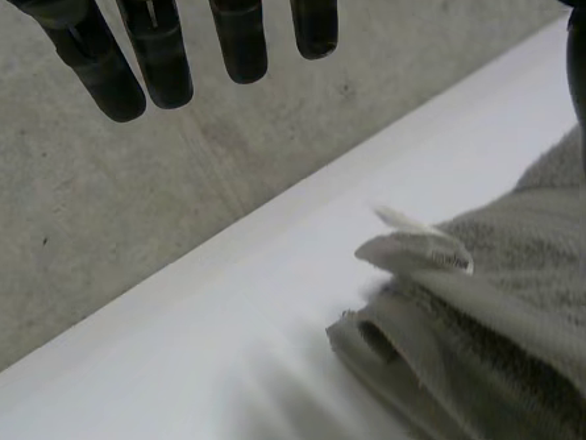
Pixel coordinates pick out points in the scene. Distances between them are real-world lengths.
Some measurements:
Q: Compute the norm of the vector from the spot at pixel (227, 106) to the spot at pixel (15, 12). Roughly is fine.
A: roughly 24 cm
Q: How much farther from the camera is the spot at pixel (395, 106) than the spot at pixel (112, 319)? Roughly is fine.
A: roughly 17 cm
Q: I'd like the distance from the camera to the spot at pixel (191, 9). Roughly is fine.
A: roughly 63 cm
